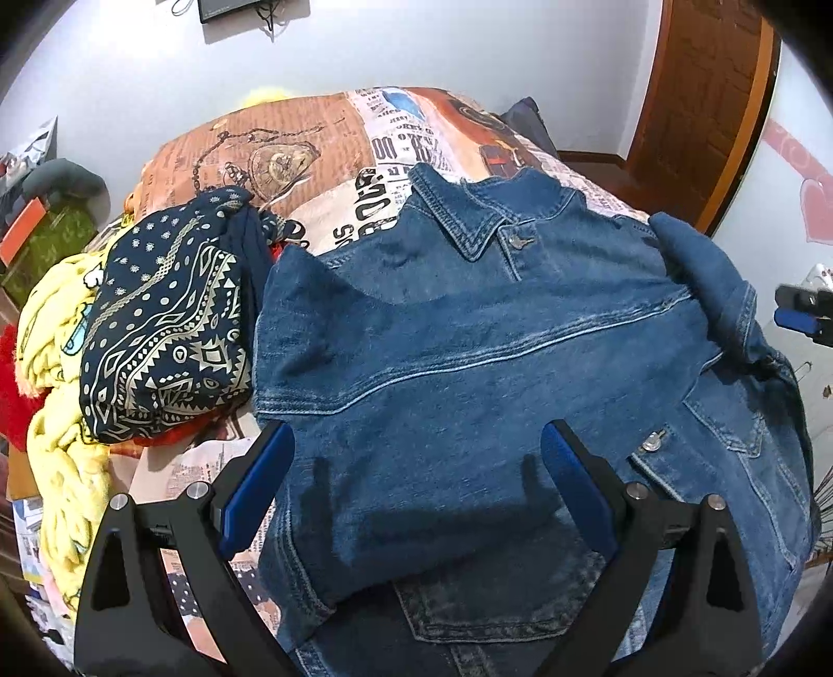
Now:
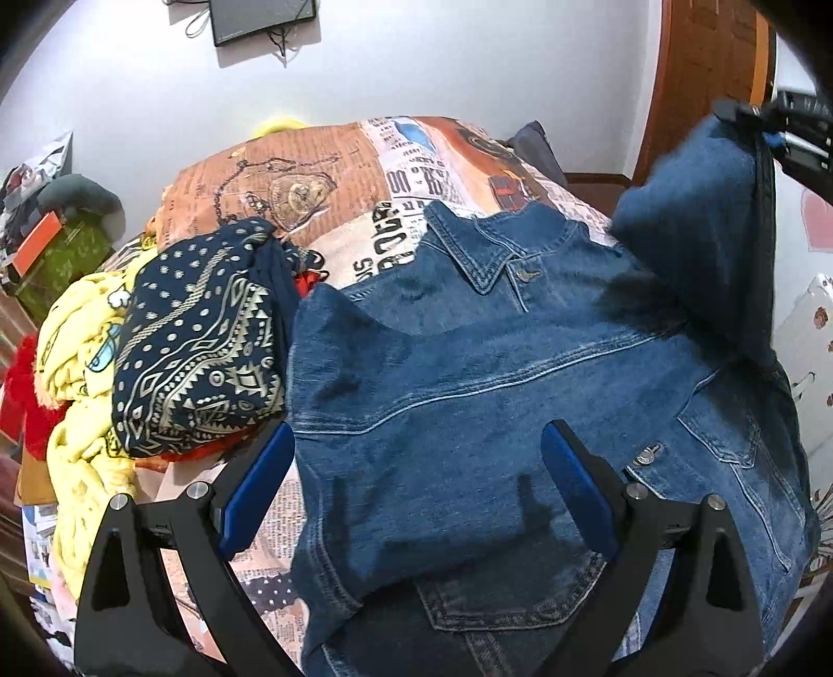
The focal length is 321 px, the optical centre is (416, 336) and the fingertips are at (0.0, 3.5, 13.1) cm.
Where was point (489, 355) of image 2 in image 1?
[479, 326]
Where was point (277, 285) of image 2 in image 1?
[249, 254]
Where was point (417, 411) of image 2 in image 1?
[397, 388]
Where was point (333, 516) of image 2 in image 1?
[303, 508]
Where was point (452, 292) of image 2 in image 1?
[438, 258]
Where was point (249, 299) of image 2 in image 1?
[216, 267]
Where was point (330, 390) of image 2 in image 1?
[299, 364]
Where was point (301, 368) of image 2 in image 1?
[267, 339]
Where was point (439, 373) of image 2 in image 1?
[424, 345]
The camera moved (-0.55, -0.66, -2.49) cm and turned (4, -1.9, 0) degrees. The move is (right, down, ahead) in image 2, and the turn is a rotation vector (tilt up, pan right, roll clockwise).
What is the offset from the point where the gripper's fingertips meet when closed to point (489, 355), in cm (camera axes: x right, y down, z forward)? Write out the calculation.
Same point in image 1: (479, 326)
Lens distortion: small
Corrected for the turn = (479, 326) rotated by (-4, 1.9, 0) degrees = (490, 348)
Disparity in y = 348 - 355 = -7 px, too small to triangulate
Depth by eye ≈ 24.2 cm
Right of the camera = (x - centre x) · depth / focal length = (489 - 416) · 24.2 / 321 = 5.5 cm
Down from the camera = (y - centre y) · depth / focal length = (355 - 336) · 24.2 / 321 = 1.4 cm
From the fingertips = (right, down, depth) - fingertips = (5.5, 1.4, 24.2) - (0.0, 3.5, 13.1) = (5.5, -2.1, 11.1) cm
Would closing now pinch that exact spot? no
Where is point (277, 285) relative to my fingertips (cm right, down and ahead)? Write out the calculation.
Same point in image 1: (249, 254)
Lens distortion: too large to triangulate
Depth by eye ≈ 26.2 cm
Right of the camera ≈ -12.3 cm
Down from the camera ≈ -4.5 cm
From the fingertips = (right, down, depth) - fingertips = (-12.3, -4.5, 26.2) - (0.0, 3.5, 13.1) = (-12.3, -8.0, 13.1) cm
Would closing now pinch that exact spot? no
